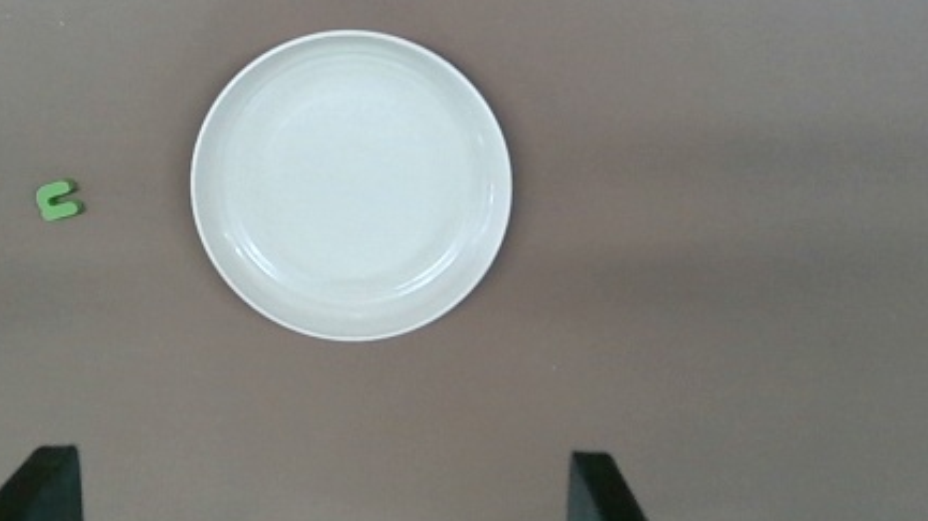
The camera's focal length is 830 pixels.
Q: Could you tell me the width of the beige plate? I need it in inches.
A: 7.9
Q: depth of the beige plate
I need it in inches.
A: 20.9
